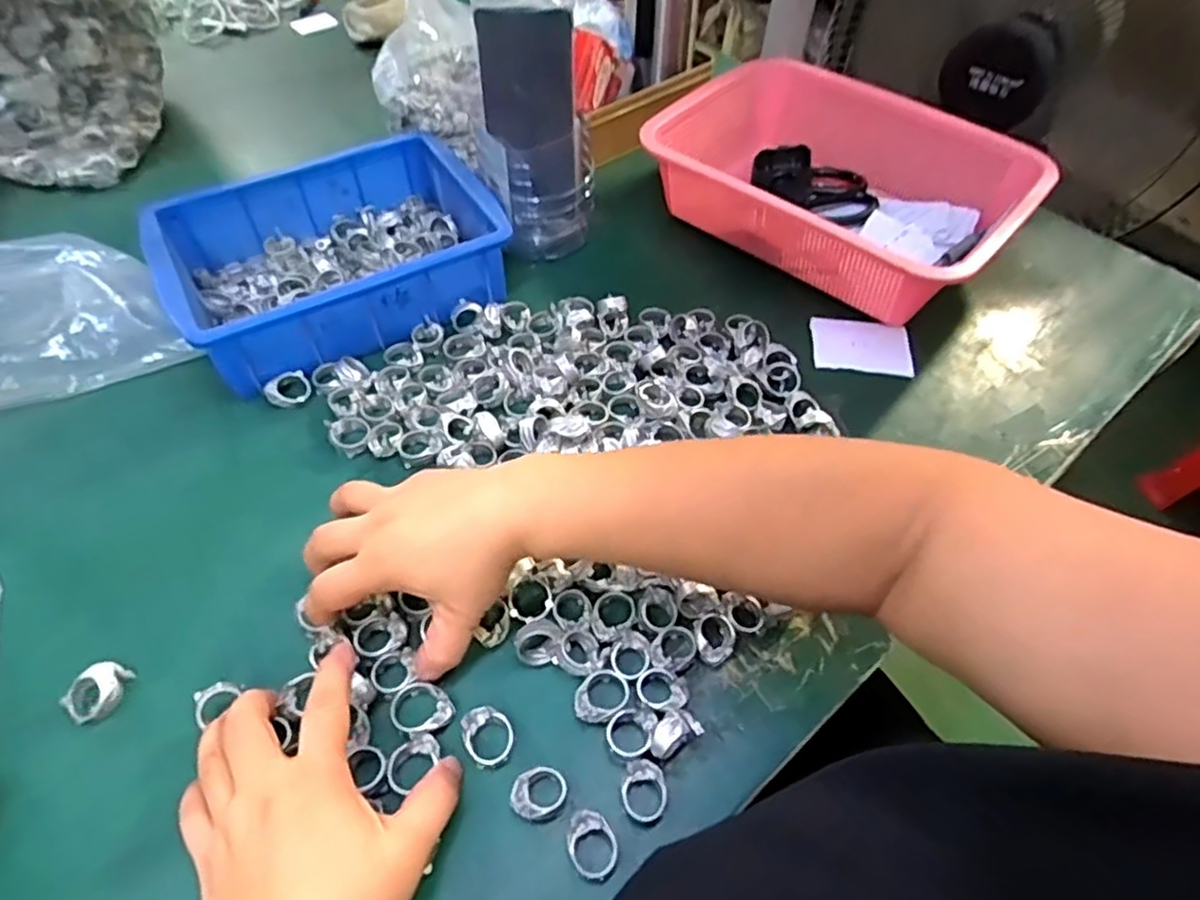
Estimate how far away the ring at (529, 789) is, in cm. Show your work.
Edges: (510, 794), (567, 794)
Actual size ≈ 2.9 cm
Apparent size = 567 − 510 = 57 px
Focal length ≈ 690 px
Distance = focal length × actual size / apparent size = 690 × 2.9 / 57 = 35.1 cm
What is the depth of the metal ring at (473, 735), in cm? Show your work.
Edges: (487, 705), (487, 768)
Actual size ≈ 3.3 cm
Apparent size = 768 − 705 = 63 px
Distance = focal length × actual size / apparent size = 690 × 3.3 / 63 = 36.1 cm
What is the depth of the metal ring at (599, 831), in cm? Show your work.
Edges: (592, 811), (592, 882)
Actual size ≈ 3.4 cm
Apparent size = 882 − 811 = 71 px
Distance = focal length × actual size / apparent size = 690 × 3.4 / 71 = 33.0 cm
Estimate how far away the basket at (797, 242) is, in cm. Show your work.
Edges: (676, 100), (992, 258)
Actual size ≈ 30.6 cm
Apparent size = √((992 − 676)² + (258 − 100)²) = 353 px
Distance = focal length × actual size / apparent size = 690 × 30.6 / 353 = 59.8 cm
